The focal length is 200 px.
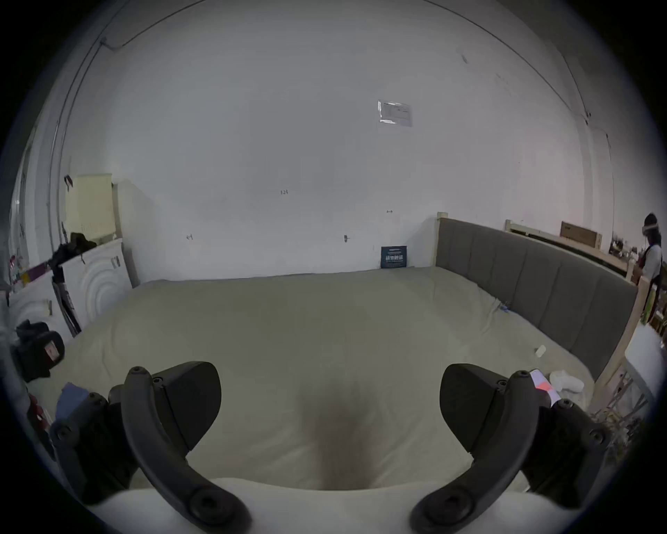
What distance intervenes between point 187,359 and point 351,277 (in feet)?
2.76

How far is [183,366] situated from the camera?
63 millimetres

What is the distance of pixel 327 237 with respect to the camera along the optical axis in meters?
1.14

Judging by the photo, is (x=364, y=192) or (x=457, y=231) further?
(x=364, y=192)

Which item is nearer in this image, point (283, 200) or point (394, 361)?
point (394, 361)

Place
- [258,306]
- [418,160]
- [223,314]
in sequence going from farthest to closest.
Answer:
[418,160]
[258,306]
[223,314]

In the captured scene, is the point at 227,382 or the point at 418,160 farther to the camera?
the point at 418,160

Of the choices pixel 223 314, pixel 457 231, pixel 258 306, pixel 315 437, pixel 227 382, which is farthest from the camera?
pixel 457 231

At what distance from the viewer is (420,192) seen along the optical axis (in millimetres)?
1120

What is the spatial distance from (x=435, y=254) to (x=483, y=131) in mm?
1126

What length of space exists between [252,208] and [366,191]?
661 mm

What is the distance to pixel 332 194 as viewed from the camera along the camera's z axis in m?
1.07

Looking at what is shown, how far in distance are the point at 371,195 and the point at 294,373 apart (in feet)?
3.27

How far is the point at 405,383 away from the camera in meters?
0.39

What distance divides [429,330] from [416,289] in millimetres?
316

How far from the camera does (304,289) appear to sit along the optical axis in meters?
0.93

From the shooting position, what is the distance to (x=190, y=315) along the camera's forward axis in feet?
2.18

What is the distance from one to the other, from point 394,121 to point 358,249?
2.776ft

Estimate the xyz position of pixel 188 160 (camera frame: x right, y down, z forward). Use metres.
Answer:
(-0.884, -0.647, 0.870)

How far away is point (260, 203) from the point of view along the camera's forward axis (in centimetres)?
103.1

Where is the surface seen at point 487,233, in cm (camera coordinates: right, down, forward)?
(68.8, -14.9, 69.9)

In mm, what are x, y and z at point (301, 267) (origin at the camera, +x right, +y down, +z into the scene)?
(-194, 1, 1176)

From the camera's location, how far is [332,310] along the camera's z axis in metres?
0.73
